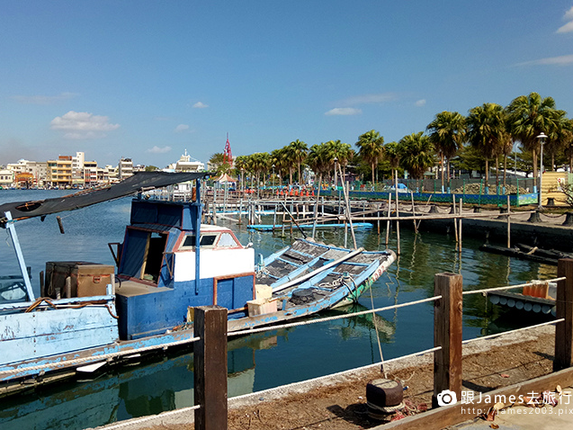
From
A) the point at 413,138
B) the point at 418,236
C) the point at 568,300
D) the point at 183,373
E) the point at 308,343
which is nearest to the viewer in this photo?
the point at 568,300

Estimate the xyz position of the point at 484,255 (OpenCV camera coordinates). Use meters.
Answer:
(11.31, 2.30, 29.30)

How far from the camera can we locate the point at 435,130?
5261 cm

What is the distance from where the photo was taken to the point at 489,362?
790cm

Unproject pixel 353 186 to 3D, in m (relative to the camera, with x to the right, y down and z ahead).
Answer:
(9.09, -3.84, 68.13)

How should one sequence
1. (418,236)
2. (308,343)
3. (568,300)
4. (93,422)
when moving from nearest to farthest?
(568,300) → (93,422) → (308,343) → (418,236)

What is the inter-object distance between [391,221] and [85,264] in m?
39.0

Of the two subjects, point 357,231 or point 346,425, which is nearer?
point 346,425

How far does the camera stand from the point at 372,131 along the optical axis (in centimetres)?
6466

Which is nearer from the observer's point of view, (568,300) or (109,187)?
(568,300)

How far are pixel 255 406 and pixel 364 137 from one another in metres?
61.1

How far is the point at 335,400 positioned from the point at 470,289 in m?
14.8

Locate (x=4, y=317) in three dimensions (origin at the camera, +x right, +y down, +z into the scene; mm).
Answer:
(-4986, 1810, 8483)

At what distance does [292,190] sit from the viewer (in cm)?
6297

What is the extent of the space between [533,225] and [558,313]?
1081 inches

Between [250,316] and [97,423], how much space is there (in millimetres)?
4380

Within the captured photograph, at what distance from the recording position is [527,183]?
46.8m

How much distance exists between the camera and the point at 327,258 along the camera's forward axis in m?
17.9

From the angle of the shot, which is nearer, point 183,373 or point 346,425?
point 346,425

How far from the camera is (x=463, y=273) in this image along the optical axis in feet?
80.2

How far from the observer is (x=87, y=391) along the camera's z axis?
10.0m

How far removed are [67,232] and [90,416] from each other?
37.4m

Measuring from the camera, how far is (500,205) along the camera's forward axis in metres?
41.3
